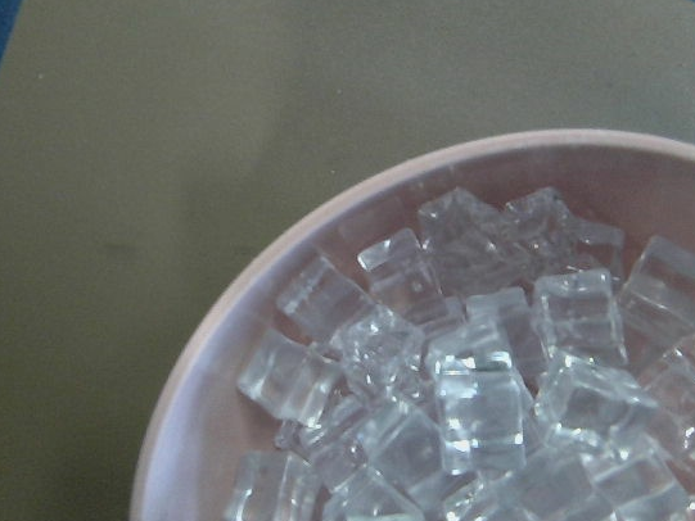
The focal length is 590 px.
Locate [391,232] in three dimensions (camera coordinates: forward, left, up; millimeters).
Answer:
(183, -13, 9)

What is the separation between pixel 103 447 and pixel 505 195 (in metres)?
0.18

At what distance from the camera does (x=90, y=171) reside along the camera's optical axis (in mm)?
225

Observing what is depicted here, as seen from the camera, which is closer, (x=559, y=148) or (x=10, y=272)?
(x=559, y=148)

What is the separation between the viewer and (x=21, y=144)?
223mm

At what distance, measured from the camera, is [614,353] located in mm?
180

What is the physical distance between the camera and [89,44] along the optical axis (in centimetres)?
21.9

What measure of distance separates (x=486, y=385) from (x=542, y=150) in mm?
68

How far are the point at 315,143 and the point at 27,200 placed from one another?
112mm

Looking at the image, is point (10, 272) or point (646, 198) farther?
point (10, 272)

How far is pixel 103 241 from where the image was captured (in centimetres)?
22.9

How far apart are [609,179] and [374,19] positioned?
0.11 m

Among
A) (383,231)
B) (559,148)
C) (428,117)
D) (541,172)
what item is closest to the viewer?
(559,148)

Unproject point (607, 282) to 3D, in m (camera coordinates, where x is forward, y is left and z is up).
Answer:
(0.178, -0.078, -0.007)

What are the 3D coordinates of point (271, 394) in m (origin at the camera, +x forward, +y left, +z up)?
(0.188, 0.024, -0.042)

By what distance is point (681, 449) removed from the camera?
0.607 ft

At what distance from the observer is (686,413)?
0.18 m

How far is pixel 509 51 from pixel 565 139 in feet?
0.35

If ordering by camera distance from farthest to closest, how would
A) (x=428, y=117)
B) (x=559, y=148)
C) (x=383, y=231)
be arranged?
(x=428, y=117), (x=383, y=231), (x=559, y=148)

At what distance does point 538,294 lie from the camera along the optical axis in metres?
0.18

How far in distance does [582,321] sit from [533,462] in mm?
44

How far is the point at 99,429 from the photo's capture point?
238 mm

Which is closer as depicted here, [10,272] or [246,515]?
[246,515]
